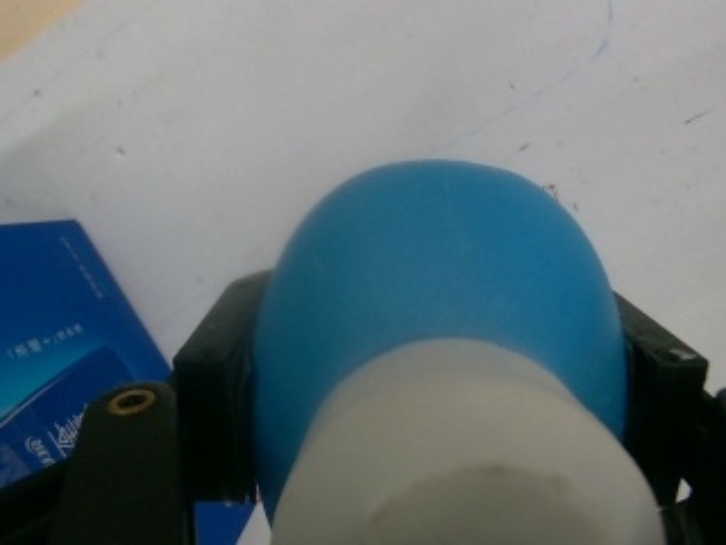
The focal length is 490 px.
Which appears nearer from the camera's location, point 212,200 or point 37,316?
point 37,316

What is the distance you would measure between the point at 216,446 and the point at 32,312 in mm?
251

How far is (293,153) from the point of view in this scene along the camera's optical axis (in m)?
0.330

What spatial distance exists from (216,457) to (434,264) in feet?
0.147

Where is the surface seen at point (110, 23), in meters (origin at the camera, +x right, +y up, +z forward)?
(-0.168, 0.165, 0.325)

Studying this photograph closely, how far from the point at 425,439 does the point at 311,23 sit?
12.65 inches

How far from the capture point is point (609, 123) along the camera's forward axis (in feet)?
1.024

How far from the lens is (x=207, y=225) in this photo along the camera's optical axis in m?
0.342

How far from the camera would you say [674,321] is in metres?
0.329

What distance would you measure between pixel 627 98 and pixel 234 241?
273mm

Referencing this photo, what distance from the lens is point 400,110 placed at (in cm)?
32.0

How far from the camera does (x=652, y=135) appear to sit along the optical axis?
12.25 inches

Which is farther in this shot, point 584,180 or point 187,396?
point 584,180

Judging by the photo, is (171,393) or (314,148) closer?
(171,393)

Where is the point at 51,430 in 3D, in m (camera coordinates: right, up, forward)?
(-0.155, -0.078, 0.243)

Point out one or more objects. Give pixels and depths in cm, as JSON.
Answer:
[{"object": "sheet", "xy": [336, 91], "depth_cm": 32.1}]

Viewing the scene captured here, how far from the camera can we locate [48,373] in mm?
259

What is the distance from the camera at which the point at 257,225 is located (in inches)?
13.35
